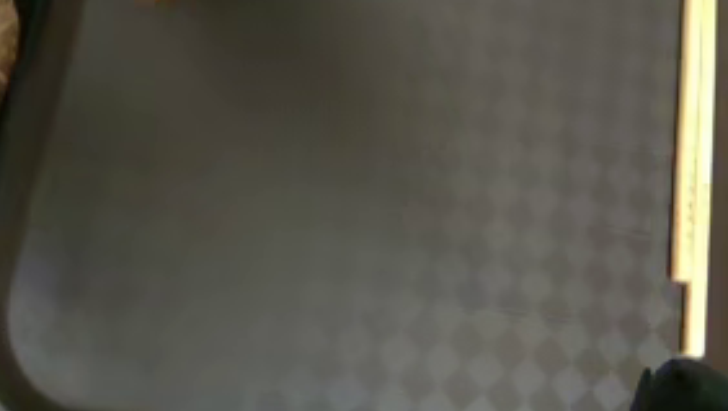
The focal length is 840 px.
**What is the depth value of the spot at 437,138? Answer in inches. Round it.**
Approximately 14 in

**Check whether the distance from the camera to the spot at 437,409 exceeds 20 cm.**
Yes

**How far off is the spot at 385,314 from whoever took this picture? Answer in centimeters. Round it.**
Approximately 33 cm

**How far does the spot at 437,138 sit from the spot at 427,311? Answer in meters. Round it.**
Approximately 0.07 m

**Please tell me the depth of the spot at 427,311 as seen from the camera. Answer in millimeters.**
Approximately 335 mm

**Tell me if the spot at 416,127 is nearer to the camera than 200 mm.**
No

